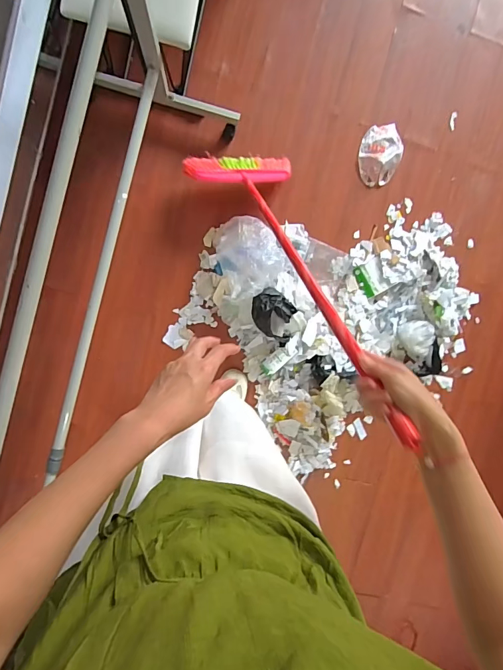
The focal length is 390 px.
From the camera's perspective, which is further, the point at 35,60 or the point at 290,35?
the point at 290,35

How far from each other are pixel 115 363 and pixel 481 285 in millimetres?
1266

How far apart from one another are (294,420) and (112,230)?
31.58 inches

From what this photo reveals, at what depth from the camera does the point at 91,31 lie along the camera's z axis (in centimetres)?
65.3

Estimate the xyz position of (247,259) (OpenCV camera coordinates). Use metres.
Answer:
(-0.011, -0.222, 1.143)

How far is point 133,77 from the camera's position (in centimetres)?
119.2

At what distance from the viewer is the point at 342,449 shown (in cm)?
135.5

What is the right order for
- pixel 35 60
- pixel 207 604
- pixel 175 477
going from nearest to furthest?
1. pixel 207 604
2. pixel 175 477
3. pixel 35 60

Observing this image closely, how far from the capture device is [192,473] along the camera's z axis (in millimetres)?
547

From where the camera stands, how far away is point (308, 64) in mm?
1245

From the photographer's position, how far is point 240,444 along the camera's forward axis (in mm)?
694

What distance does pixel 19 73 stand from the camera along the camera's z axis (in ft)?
2.816

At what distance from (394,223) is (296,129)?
44.1 centimetres

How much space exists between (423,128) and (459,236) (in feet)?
1.240

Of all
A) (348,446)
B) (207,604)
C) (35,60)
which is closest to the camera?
(207,604)

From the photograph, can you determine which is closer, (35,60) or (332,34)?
(35,60)

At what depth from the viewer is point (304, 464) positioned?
1336 mm

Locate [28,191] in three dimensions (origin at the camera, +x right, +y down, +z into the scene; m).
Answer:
(-0.588, -0.378, 1.030)

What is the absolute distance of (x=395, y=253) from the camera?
128.8 cm

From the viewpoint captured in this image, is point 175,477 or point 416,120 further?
point 416,120

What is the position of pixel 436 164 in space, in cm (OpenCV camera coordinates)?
(61.8, -56.9, 130.9)

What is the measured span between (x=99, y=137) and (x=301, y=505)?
46.99 inches

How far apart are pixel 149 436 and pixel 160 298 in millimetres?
911
